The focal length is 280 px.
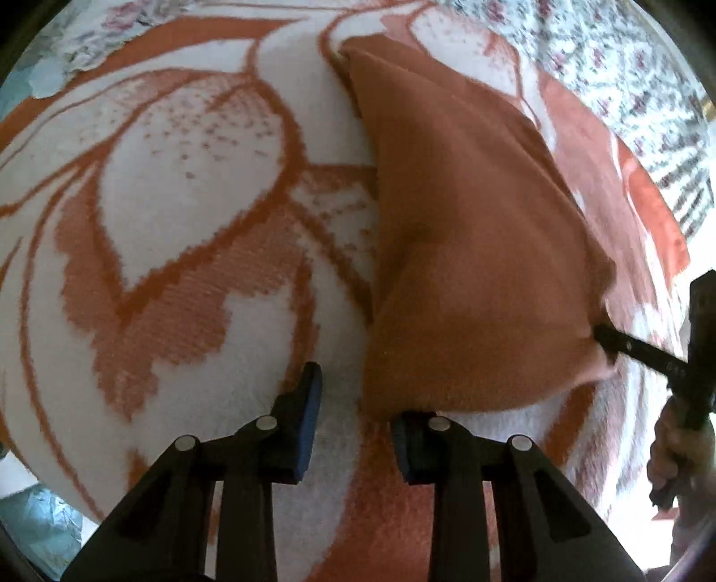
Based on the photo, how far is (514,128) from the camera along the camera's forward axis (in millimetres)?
210

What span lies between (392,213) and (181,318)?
110 mm

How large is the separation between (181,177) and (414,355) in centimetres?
16.2

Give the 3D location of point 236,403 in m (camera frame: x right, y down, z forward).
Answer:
(-0.052, 0.045, 0.110)

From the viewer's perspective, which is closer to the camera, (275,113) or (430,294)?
(430,294)

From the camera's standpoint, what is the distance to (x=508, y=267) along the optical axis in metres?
0.12

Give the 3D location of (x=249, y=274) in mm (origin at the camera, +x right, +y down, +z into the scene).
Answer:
(-50, -13, 129)

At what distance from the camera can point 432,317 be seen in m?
0.11

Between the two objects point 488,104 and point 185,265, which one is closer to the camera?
point 185,265

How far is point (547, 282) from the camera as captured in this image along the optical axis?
0.448 feet

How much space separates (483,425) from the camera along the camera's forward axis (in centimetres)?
14.2

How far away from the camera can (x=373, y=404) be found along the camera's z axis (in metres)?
0.10

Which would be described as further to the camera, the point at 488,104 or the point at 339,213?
the point at 488,104

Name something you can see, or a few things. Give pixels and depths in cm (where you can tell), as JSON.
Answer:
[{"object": "rust-orange garment", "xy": [470, 269], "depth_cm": 11.4}, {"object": "flowered sheet", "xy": [627, 67]}, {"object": "orange-and-white flowered blanket", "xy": [179, 224], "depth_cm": 12.5}]

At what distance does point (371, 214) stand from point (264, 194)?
2.53 inches

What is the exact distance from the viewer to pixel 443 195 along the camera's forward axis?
115 mm

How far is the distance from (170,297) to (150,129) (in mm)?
143

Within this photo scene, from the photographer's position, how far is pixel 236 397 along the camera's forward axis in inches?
4.37
